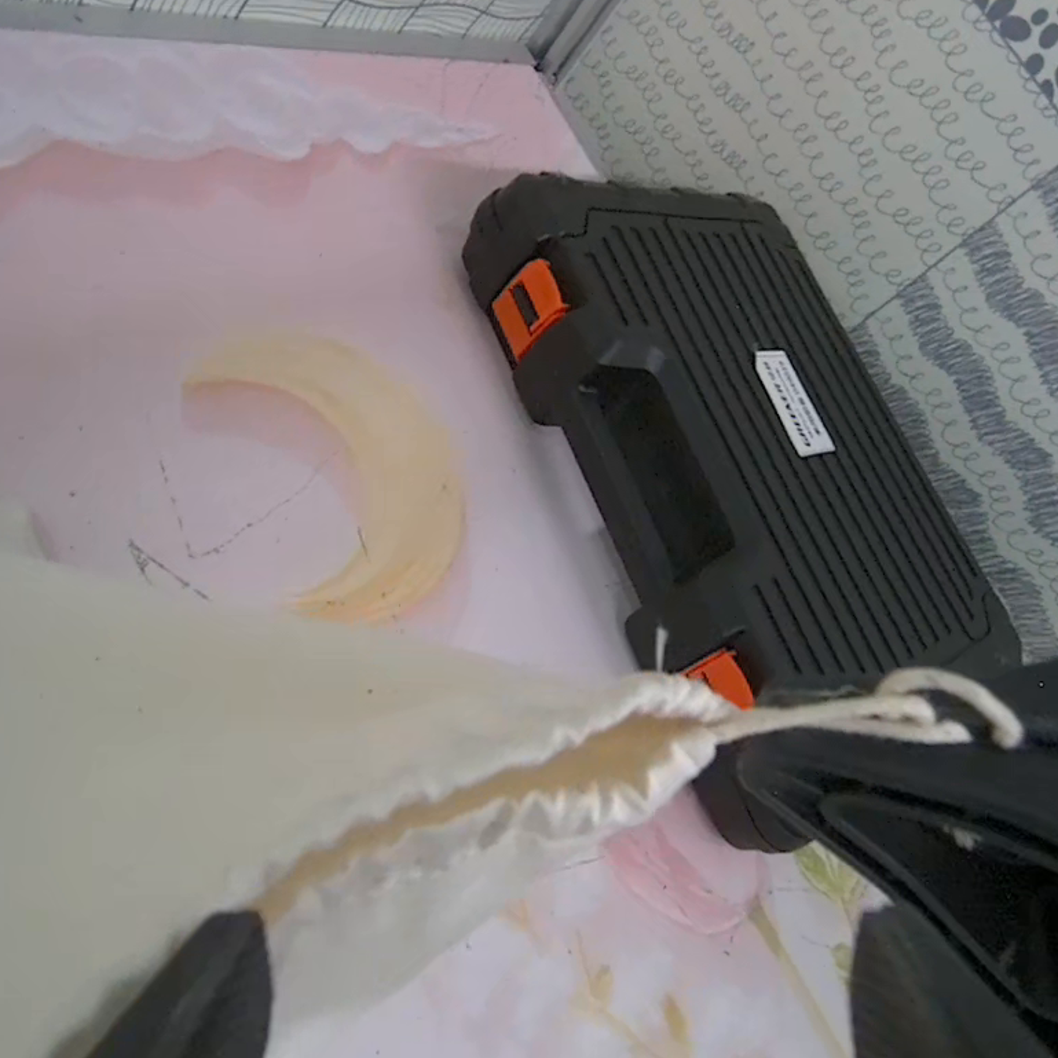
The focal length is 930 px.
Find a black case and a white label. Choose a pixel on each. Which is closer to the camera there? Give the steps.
Black case: pixel (801, 564), depth: about 51.0 cm
White label: pixel (811, 438), depth: about 57.8 cm
Comparison: 51.0 < 57.8
Closer: black case
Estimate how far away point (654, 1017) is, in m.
0.41
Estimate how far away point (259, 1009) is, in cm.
9.5
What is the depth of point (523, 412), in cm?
55.2
